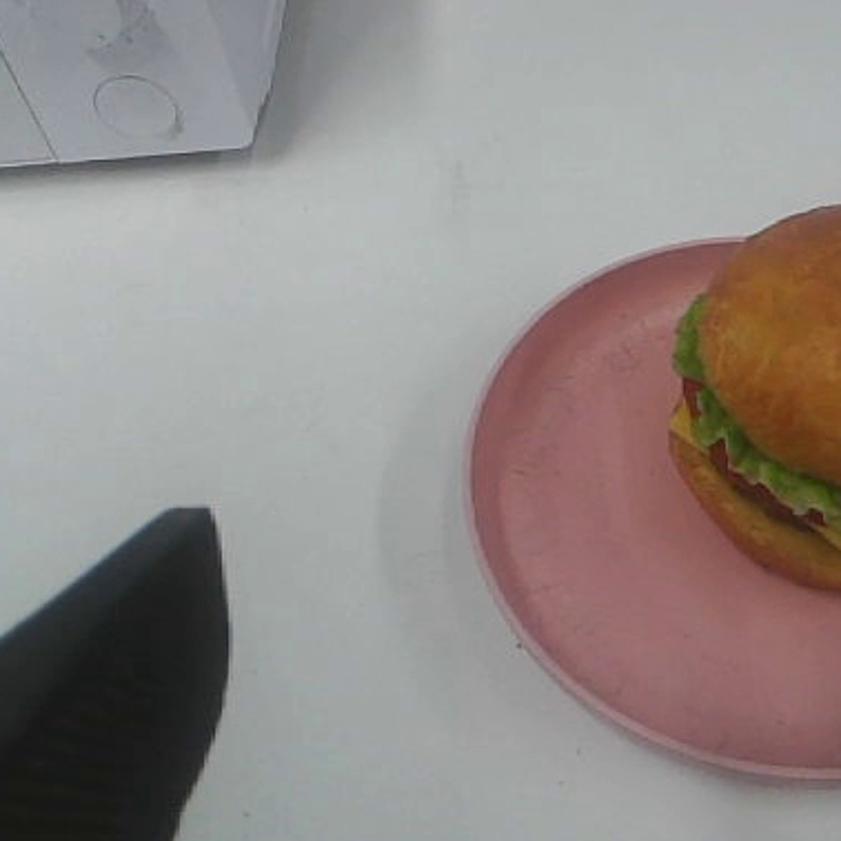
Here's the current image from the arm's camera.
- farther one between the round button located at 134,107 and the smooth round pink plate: round button
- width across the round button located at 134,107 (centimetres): 3.5
